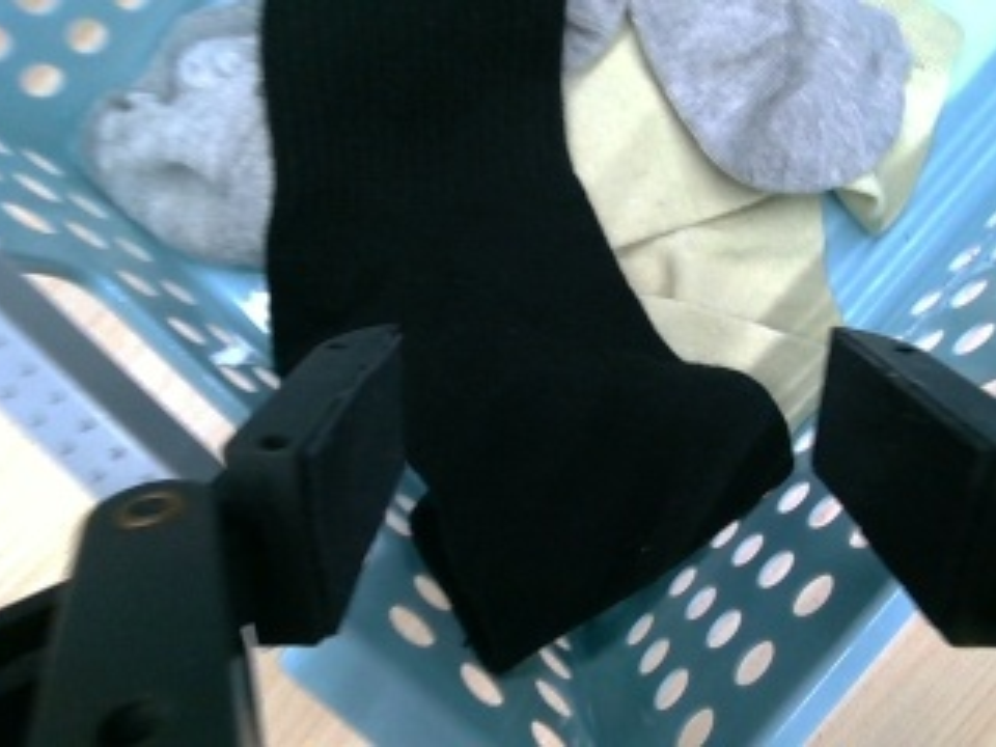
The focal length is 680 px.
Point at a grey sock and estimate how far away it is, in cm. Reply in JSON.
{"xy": [779, 70], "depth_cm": 16.7}
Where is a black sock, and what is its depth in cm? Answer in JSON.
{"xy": [596, 449], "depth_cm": 15.3}
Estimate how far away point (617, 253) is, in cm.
17.9
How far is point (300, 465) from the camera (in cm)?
6.9
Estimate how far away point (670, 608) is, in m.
0.153
